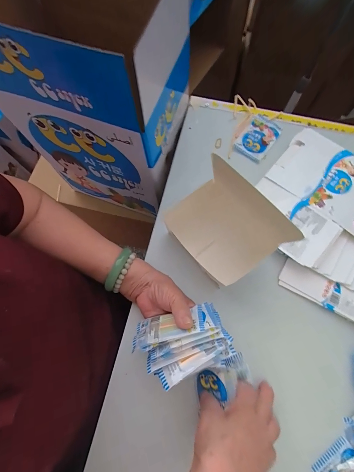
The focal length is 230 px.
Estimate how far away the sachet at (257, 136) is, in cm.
49.0
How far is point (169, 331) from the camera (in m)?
0.32
